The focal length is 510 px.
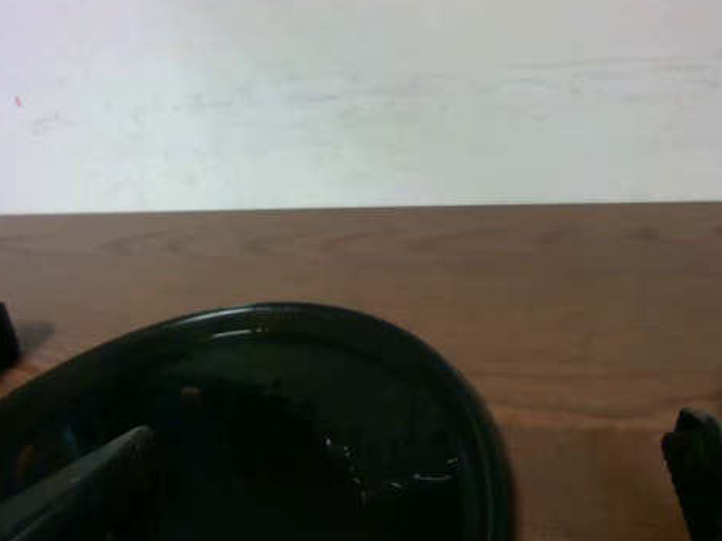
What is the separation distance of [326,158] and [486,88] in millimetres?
206

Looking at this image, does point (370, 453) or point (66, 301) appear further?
point (66, 301)

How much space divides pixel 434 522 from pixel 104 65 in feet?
2.093

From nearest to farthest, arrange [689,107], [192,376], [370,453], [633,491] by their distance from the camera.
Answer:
[633,491], [370,453], [192,376], [689,107]

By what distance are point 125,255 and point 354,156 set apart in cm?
29.8

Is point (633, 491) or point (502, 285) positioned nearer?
point (633, 491)

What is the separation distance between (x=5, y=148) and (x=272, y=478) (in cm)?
68.9

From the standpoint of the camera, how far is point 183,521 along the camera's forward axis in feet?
0.939

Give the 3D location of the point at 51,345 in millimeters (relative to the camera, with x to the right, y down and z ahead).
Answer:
(-277, 67, 479)

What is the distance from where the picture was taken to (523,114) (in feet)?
1.786

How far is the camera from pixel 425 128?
579mm

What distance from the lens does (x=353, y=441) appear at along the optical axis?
31.7cm

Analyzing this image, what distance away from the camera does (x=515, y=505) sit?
0.265 meters

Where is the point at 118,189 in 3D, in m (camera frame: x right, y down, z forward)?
(-0.332, -0.112, 0.731)

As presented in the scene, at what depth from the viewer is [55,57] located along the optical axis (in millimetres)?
652

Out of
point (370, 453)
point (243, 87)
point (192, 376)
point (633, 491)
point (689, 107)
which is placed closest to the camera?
point (633, 491)

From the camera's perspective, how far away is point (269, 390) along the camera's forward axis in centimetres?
36.8

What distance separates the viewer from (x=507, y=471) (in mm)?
277

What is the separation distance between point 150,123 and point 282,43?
0.696ft

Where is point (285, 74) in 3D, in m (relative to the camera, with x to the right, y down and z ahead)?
(-0.084, -0.222, 0.587)

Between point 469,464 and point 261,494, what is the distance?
11.9cm

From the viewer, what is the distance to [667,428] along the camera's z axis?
0.952 ft

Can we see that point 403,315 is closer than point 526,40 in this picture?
Yes
